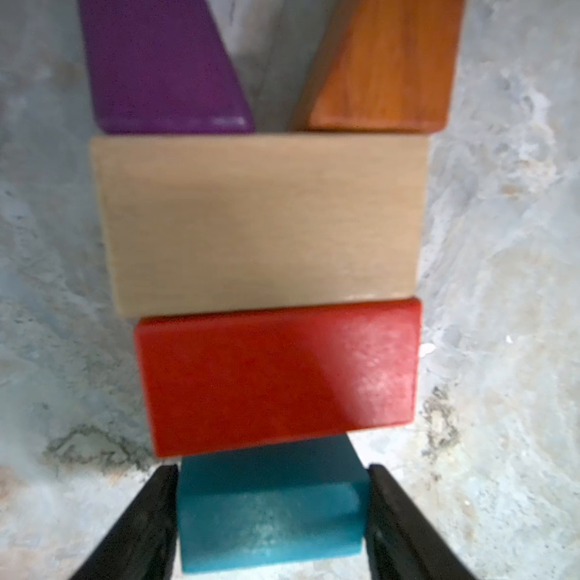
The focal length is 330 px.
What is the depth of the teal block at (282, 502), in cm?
7.8
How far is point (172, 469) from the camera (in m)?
0.091
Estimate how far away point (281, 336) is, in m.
0.066
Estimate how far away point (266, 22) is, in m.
0.075
